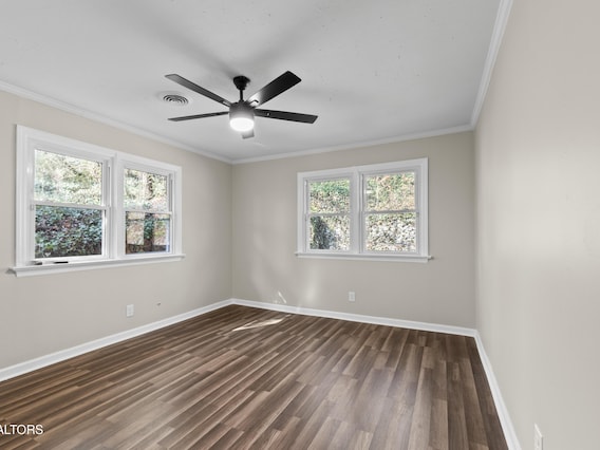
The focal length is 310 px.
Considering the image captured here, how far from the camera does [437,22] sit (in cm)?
203

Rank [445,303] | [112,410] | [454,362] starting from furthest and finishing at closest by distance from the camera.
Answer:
[445,303] > [454,362] > [112,410]

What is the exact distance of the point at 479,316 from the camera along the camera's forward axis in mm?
3612

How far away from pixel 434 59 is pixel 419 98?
2.34ft

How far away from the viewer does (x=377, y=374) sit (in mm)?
2896

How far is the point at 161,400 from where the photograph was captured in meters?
2.38

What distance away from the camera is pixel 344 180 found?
4.81 meters

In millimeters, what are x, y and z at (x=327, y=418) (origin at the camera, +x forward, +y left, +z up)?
(2200, -193, -1365)

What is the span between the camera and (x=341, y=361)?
317cm

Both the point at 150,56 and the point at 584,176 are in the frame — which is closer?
the point at 584,176

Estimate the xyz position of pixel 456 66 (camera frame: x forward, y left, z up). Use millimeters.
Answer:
(2548, -1252, 1274)

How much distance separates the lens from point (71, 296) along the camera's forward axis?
318cm

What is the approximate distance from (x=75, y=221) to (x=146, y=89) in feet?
5.44

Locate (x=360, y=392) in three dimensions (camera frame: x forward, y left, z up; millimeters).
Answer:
(2568, -492, -1370)

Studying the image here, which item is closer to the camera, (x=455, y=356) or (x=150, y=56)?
(x=150, y=56)

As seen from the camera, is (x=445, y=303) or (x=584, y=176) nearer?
(x=584, y=176)

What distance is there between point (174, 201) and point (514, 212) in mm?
4033

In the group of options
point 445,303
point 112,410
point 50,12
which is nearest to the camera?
point 50,12

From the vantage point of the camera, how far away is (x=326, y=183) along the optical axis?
16.2 feet

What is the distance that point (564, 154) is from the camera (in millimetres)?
1138

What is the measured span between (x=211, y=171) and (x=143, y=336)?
8.84 feet

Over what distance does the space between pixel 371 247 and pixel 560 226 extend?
3436 millimetres

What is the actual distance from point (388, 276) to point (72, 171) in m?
4.08
